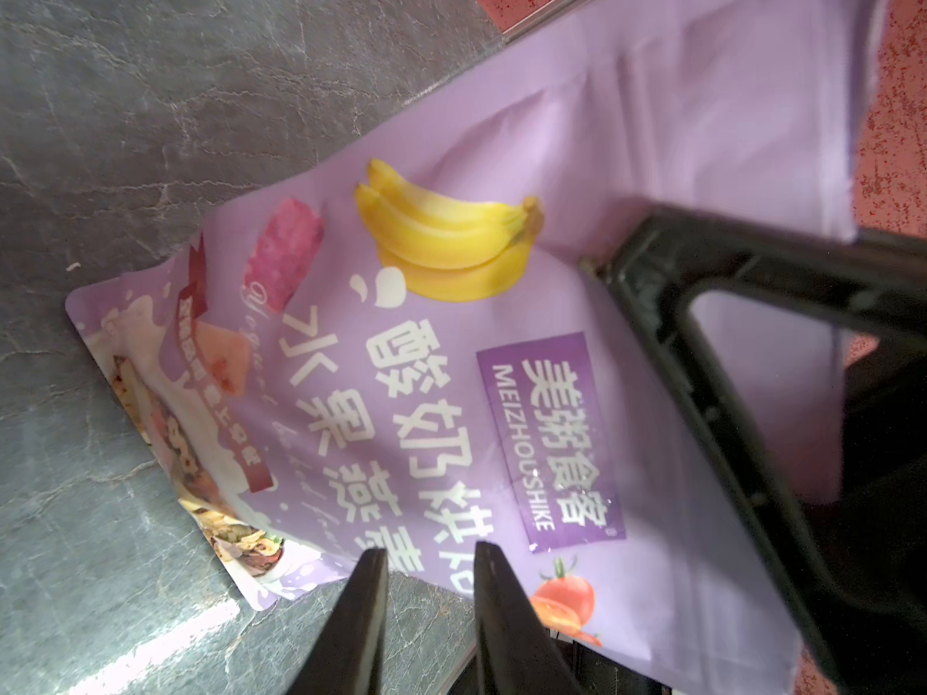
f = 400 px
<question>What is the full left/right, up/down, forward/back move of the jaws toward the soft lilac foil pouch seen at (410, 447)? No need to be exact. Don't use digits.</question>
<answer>left by one centimetre, up by one centimetre and forward by two centimetres</answer>
